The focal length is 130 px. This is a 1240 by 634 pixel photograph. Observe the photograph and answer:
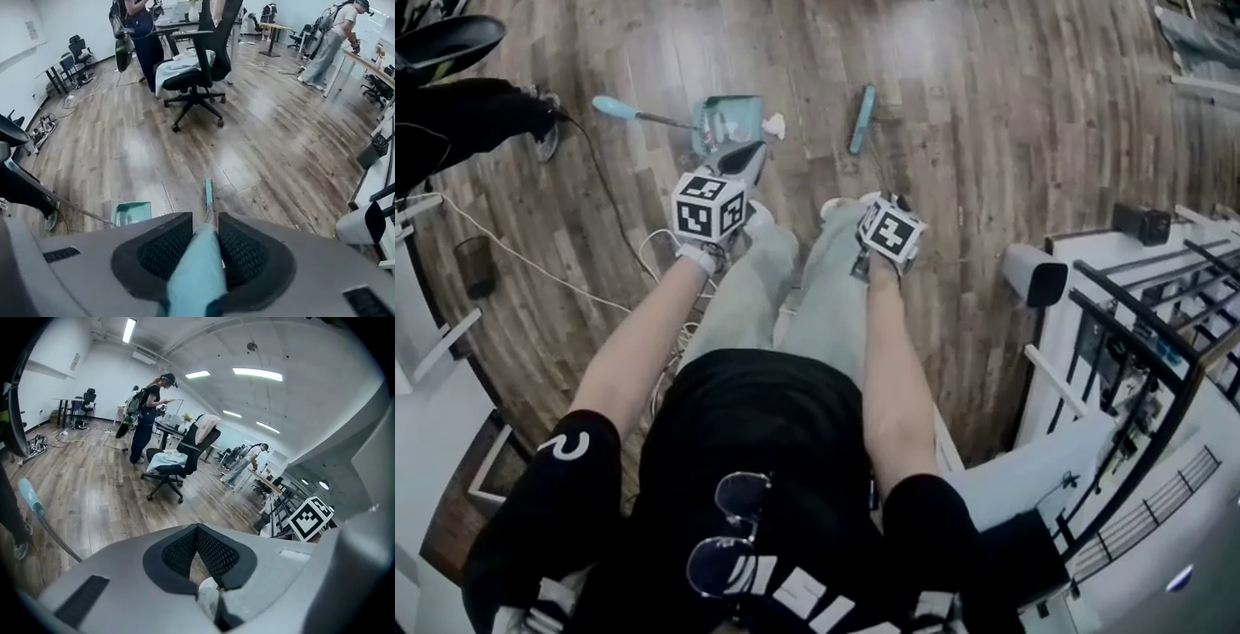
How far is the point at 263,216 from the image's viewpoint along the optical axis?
717 mm

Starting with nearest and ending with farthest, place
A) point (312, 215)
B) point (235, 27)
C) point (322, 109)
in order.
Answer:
point (312, 215), point (235, 27), point (322, 109)

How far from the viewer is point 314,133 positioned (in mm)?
1016

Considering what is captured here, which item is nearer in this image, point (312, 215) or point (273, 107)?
point (312, 215)

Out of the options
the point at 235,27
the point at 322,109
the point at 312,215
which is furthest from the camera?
the point at 322,109

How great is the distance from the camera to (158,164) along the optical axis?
3.210ft

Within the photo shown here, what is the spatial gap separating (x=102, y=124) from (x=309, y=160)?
2103 millimetres

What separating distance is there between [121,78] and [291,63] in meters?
3.58

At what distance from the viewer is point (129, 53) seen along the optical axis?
47.27 inches

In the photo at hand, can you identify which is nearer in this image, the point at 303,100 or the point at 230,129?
the point at 230,129

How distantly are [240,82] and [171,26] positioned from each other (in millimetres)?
1128

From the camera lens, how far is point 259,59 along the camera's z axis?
84.89 inches

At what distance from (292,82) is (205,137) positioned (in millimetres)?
1798

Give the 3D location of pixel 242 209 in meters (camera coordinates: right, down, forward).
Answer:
(0.269, 0.314, 0.756)

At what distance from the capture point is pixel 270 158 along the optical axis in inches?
36.19

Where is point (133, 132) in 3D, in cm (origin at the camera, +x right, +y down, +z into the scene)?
(-61.8, -24.0, 119.3)

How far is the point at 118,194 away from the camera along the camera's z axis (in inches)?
34.27

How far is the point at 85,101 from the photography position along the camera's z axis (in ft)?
5.71

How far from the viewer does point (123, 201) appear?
32.97 inches

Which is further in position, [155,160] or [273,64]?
[273,64]

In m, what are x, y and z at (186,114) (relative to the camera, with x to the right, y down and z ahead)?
(-0.112, -0.437, 1.267)

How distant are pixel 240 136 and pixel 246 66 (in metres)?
1.71

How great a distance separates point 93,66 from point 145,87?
135.21 inches
